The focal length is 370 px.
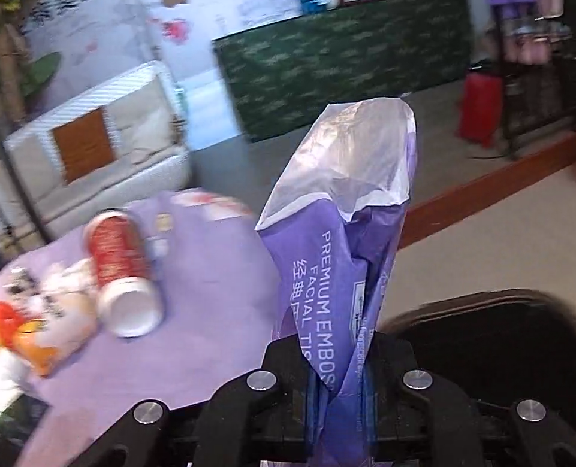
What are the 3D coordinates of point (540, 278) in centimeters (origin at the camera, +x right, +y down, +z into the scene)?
(82.1, 15.6, 100.0)

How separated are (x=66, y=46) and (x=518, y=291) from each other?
316.6cm

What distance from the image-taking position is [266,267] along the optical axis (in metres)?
0.39

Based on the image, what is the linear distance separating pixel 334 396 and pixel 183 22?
2946 mm

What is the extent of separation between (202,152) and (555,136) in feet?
7.80

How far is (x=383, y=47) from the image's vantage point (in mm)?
2336

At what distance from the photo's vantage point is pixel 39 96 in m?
2.35

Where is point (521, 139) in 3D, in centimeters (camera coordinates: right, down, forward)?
(109.3, -44.7, 145.1)

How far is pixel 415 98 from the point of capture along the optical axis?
2.39 m

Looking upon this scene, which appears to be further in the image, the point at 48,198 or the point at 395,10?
the point at 395,10

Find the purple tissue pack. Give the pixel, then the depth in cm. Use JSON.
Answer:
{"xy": [344, 263], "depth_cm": 8.7}

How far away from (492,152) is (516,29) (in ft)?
1.93

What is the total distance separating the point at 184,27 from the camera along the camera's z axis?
2.41 metres

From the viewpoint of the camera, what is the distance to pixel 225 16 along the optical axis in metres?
2.44

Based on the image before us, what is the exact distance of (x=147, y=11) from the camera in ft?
7.50

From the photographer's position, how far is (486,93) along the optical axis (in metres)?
1.42

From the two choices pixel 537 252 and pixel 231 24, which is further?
pixel 231 24

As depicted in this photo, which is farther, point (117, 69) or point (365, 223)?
point (117, 69)
